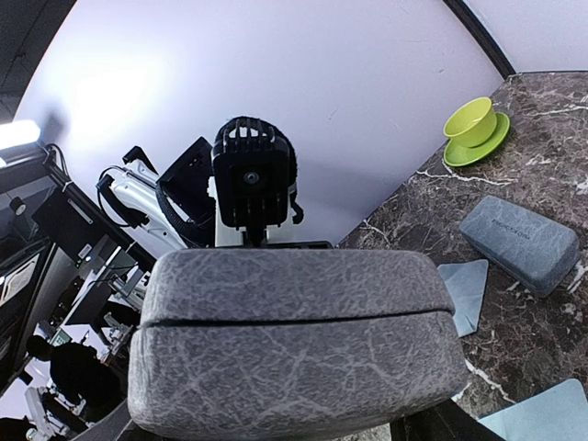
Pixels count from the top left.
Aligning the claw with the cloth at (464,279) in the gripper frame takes 21.7 cm right and 12.2 cm down.
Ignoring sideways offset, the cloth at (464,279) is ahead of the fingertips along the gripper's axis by 21.3 cm.
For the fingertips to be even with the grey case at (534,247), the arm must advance 14.5 cm.
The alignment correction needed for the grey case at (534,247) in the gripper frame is 24.2 cm right and 4.0 cm down.
